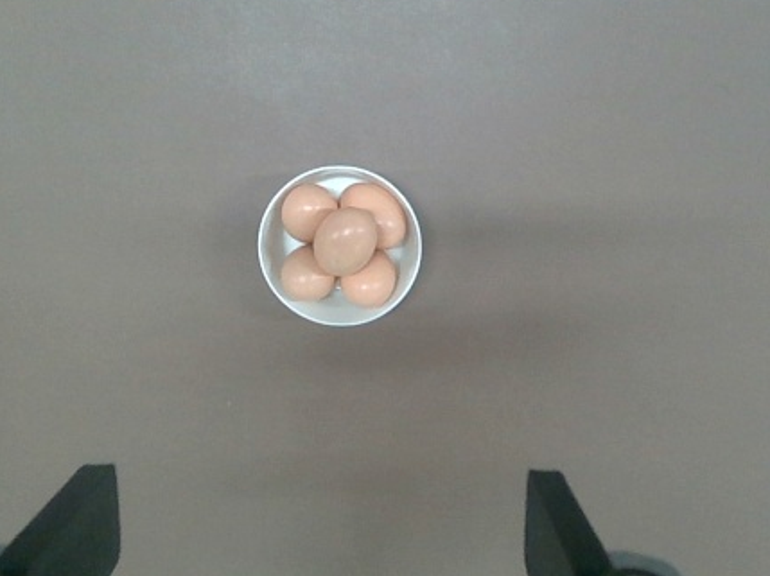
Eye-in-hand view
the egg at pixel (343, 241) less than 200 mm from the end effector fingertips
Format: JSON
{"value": false}
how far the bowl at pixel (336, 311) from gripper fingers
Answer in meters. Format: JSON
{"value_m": 0.365}
